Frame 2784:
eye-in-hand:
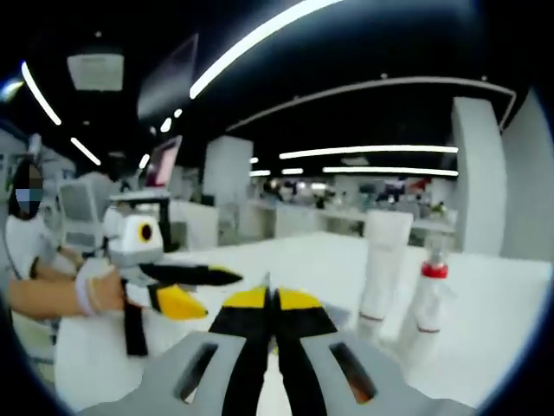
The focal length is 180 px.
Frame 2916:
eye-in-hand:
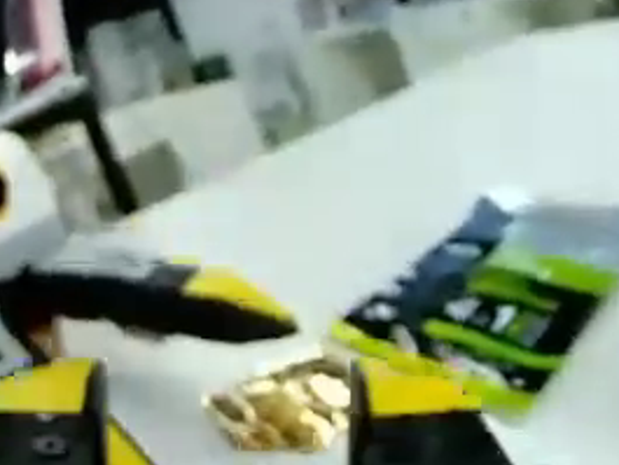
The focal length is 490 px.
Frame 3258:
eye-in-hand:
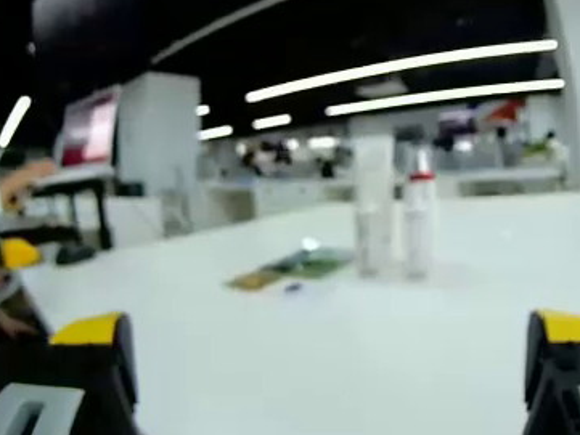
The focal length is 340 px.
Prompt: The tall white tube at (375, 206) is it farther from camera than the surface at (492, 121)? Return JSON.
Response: {"value": false}

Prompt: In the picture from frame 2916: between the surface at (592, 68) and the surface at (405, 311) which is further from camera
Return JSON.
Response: {"value": "surface at (592, 68)"}

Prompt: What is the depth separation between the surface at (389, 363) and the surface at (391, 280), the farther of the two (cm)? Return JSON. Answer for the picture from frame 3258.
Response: {"value_cm": 18.4}

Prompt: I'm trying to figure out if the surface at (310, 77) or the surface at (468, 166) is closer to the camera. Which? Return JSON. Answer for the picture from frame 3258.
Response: {"value": "surface at (468, 166)"}

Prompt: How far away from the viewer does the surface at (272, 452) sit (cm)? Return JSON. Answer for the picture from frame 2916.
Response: {"value_cm": 18.7}

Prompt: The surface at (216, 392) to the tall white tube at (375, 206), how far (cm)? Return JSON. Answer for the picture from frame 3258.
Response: {"value_cm": 30.4}

